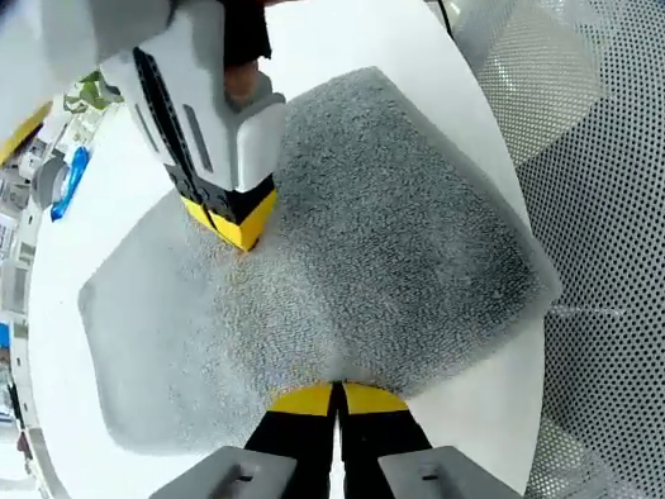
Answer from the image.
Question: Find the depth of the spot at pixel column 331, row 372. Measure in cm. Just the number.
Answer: 12.0

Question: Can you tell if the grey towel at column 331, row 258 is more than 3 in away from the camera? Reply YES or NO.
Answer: YES

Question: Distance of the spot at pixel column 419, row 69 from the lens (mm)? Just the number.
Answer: 163

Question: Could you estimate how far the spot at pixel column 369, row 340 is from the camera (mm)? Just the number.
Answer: 120

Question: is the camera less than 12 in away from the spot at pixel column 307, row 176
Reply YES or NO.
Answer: YES

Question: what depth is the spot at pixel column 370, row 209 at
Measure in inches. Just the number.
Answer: 5.4

